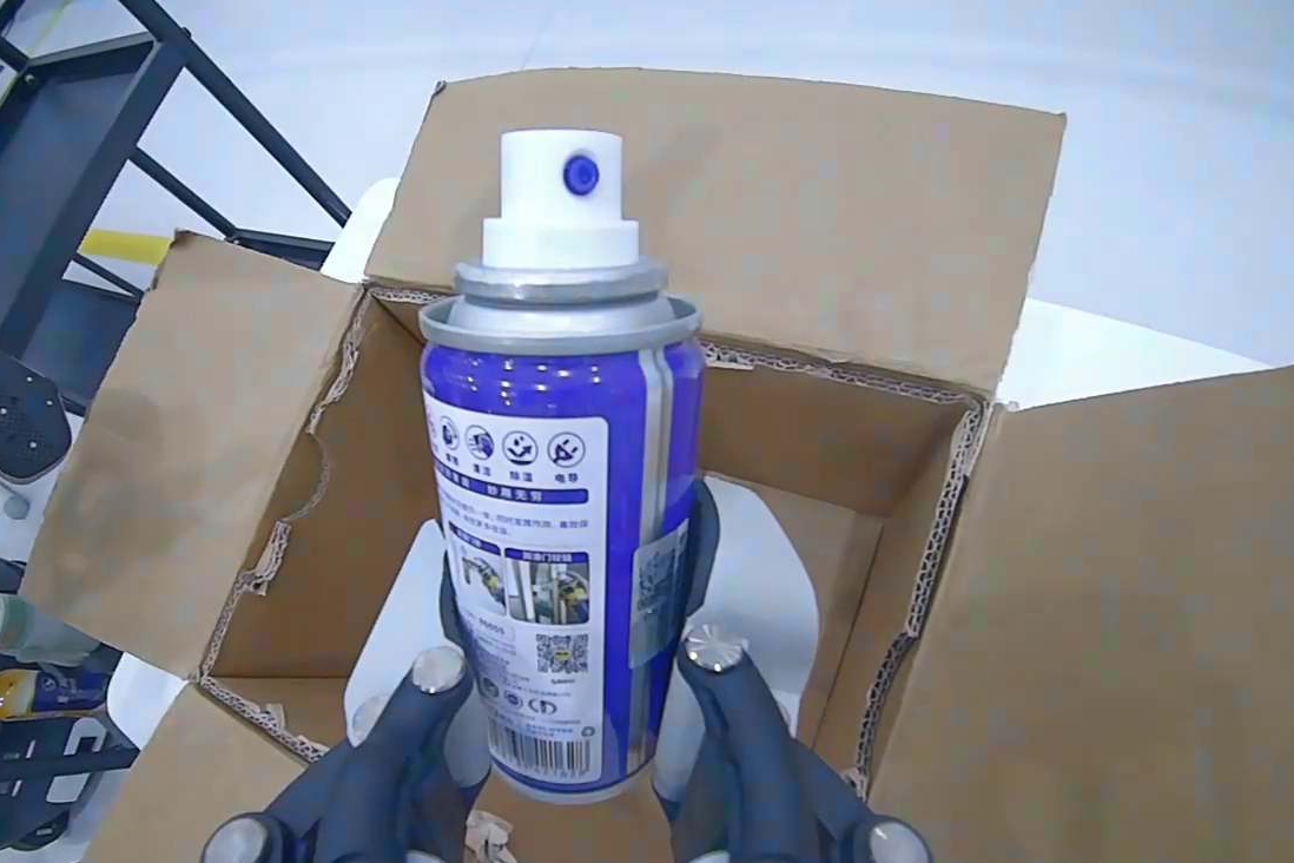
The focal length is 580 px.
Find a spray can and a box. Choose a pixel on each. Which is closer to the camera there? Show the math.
Spray can: at (560, 368), depth ≈ 7.4 cm
Box: at (1110, 705), depth ≈ 14.0 cm
Compare the depths: 7.4 < 14.0
Closer to the camera: spray can
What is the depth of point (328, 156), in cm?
155.8
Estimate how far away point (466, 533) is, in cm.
9.2
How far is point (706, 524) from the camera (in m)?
0.10
